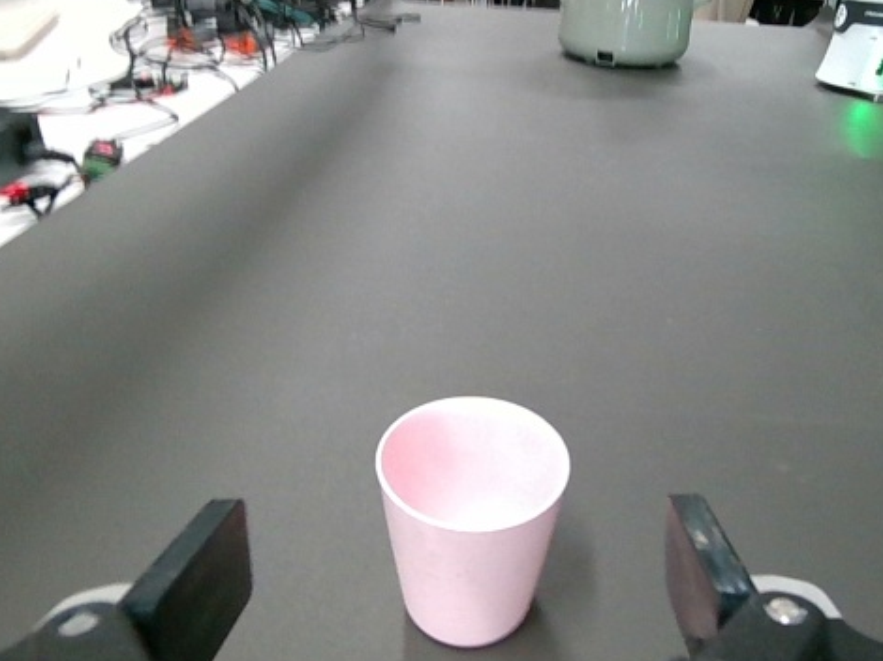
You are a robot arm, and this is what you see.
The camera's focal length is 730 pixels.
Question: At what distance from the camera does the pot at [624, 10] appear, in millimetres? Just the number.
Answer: 1252

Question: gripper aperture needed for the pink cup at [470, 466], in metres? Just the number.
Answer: 0.062

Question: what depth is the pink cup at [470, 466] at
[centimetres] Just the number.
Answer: 32.4

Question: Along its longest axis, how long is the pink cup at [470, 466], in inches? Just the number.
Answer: 4.0

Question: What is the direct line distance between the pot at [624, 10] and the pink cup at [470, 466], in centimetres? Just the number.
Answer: 109.4

